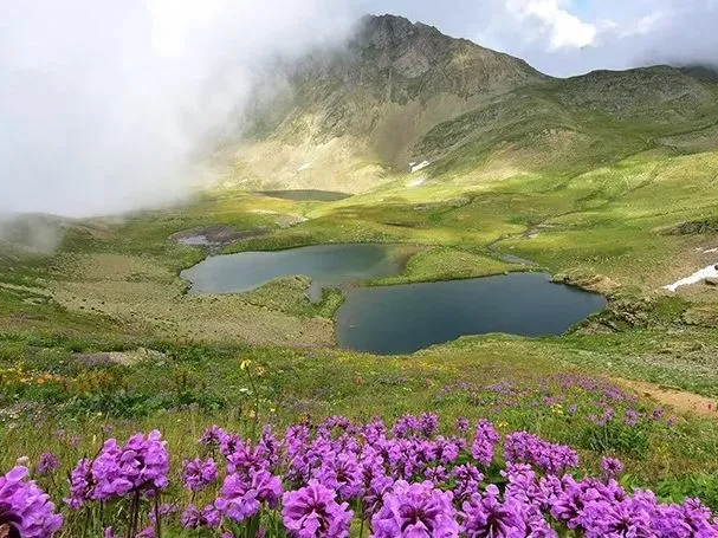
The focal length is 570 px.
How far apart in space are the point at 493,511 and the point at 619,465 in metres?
4.64

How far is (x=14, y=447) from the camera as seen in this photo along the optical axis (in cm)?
787

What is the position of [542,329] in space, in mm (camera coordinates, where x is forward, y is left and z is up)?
(59353, -19359, -6385)

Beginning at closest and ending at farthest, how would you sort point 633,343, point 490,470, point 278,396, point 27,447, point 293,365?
point 490,470 → point 27,447 → point 278,396 → point 293,365 → point 633,343

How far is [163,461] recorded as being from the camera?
2.85 metres

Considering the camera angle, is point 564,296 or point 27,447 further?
point 564,296

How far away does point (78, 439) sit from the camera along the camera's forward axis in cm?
828

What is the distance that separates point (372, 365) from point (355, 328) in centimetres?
3298

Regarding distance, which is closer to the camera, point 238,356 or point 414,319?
point 238,356

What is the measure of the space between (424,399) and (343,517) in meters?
18.5

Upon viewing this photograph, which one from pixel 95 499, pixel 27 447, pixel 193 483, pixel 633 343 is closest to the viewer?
pixel 95 499

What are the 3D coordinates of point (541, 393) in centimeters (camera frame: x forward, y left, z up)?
(2111, -684, -467)

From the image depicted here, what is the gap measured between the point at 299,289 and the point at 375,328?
54.8 ft

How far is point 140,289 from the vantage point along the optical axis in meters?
76.1

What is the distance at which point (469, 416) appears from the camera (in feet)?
51.8

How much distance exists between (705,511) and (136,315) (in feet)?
194

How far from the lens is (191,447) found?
24.9 ft

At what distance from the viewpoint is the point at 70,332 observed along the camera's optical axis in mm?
36177

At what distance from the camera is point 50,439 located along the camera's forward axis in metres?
7.82

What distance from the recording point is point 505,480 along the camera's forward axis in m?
5.20

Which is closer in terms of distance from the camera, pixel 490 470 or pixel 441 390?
pixel 490 470

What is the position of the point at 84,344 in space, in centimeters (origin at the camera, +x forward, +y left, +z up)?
(2988, 1384, -384)

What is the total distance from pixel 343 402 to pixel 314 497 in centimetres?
1766
